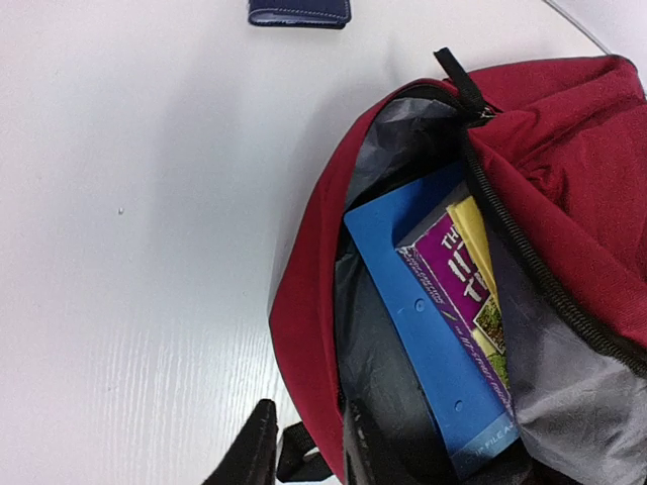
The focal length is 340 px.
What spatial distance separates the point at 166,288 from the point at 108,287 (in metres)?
0.040

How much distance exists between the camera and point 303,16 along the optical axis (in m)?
0.213

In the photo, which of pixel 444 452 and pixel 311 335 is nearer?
pixel 311 335

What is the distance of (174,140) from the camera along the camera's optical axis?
20.4 centimetres

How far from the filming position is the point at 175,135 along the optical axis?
0.204m

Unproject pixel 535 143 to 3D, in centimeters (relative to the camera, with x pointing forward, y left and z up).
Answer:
(16.9, -13.0, 5.4)

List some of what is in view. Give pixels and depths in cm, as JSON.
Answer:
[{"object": "wallet", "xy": [300, 12], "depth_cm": 20.6}]

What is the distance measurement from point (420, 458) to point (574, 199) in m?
0.204

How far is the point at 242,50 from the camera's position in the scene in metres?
0.216

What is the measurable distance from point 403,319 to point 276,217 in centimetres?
10.3

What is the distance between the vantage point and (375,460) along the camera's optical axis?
0.202ft

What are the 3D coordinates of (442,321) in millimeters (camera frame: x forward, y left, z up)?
(211, -84, -56)

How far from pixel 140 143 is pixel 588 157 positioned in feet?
0.904

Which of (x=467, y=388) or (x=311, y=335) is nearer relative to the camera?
(x=311, y=335)

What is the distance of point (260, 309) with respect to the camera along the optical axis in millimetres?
212

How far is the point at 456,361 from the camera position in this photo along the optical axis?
21.2 centimetres

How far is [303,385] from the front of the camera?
18.5cm
